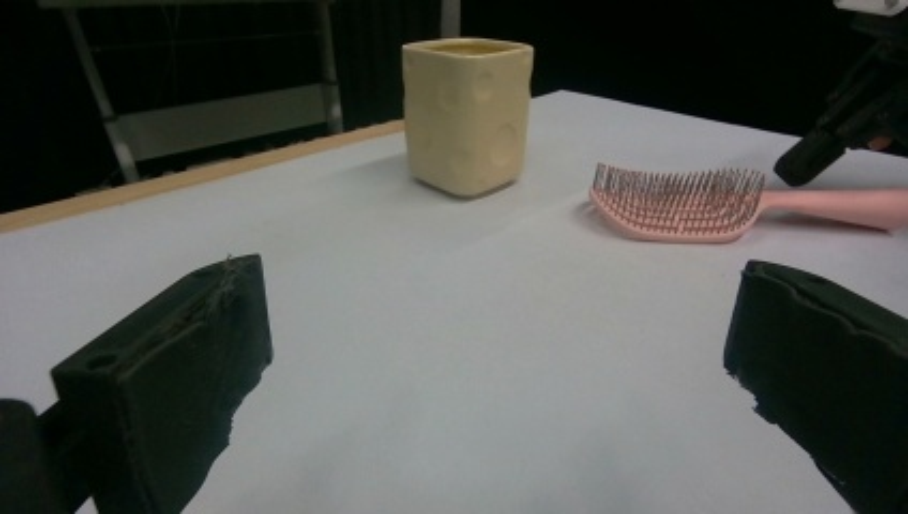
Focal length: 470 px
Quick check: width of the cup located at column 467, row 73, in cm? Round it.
Best guess: 10 centimetres.
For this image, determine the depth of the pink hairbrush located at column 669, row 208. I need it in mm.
The depth is 334 millimetres.
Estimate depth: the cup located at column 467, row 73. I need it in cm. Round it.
32 centimetres.
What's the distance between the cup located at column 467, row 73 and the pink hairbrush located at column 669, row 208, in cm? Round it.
About 17 centimetres, straight-line.
